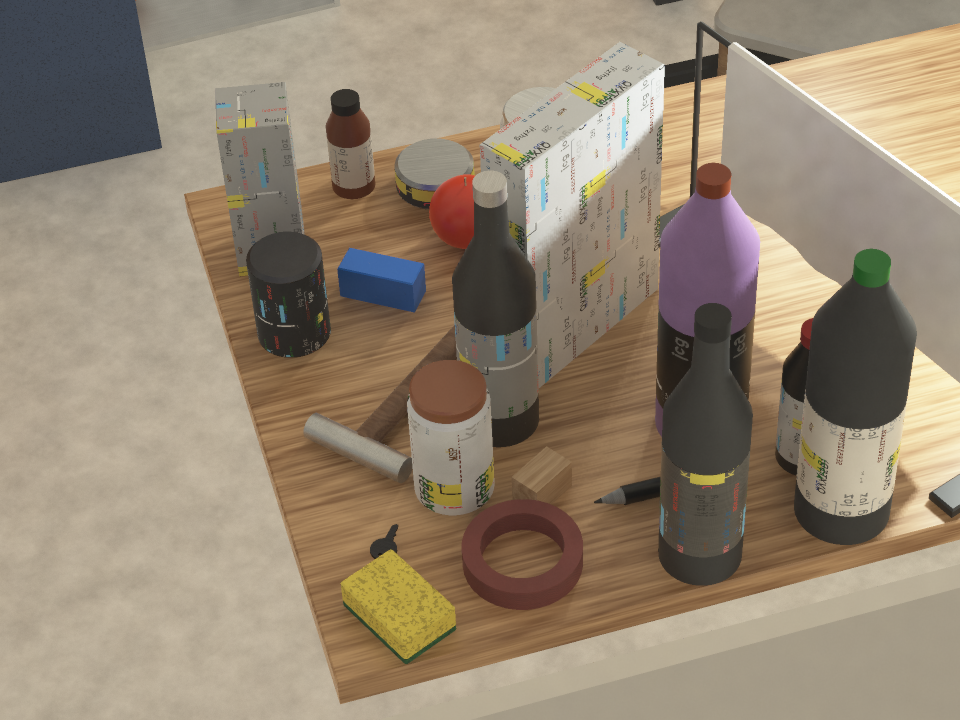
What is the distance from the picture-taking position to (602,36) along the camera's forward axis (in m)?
4.052

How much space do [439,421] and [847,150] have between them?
0.453 metres

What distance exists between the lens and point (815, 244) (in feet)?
6.857

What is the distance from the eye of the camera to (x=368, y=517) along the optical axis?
6.605 feet

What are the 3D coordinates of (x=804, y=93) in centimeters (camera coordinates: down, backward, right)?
(-24.8, -201.9, 30.2)

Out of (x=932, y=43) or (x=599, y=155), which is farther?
(x=932, y=43)

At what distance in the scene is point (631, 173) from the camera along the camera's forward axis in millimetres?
2058

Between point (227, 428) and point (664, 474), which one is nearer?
point (664, 474)

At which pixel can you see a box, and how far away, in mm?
(257, 164), 2147 mm

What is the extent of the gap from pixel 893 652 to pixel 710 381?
0.291m

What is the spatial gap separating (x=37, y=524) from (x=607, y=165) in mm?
1529

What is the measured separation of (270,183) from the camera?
2166 mm

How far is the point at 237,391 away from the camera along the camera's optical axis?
3.438m

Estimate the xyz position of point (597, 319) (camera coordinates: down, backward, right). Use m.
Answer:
(-0.040, -2.145, 0.116)

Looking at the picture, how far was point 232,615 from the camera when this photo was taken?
3122mm

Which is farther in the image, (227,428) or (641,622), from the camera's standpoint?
(227,428)

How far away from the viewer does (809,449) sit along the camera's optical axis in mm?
1913

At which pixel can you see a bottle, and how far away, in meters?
(705,460), 1.823 meters

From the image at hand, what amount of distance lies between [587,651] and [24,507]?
892 millimetres
